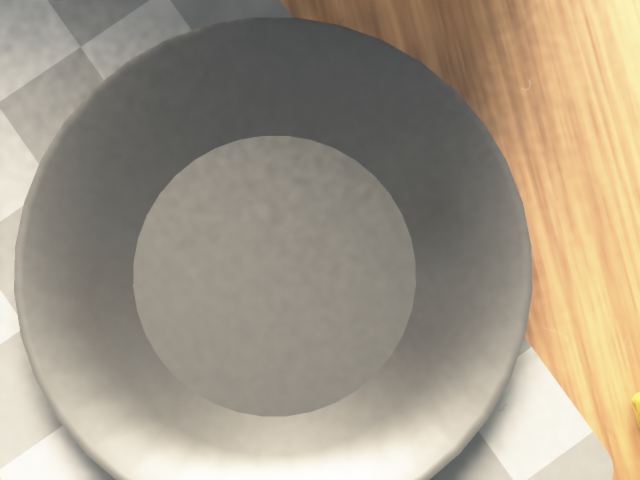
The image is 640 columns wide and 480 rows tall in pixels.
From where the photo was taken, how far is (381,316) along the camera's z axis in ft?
1.637

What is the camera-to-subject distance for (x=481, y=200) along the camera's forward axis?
1.615 feet

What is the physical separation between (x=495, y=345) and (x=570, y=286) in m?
0.040

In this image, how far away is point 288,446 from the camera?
1.602 ft

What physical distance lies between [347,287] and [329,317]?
0.037 feet

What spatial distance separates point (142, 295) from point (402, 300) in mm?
84

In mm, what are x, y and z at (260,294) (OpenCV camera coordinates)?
(-19, 18, 499)

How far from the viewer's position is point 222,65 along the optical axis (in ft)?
1.634

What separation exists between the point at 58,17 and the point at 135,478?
6.14 inches

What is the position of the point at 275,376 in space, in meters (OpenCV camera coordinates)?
(-0.014, 0.044, 0.496)

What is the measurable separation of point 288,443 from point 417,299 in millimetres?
62

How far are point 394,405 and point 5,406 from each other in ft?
0.411

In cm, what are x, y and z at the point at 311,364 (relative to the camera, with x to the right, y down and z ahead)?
(-0.3, 4.0, 49.7)

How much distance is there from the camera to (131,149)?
49.8 centimetres

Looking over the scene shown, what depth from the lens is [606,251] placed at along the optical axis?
509mm

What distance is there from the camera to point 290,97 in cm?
50.2

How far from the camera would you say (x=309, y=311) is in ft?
1.637

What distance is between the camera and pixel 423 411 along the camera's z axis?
0.486m
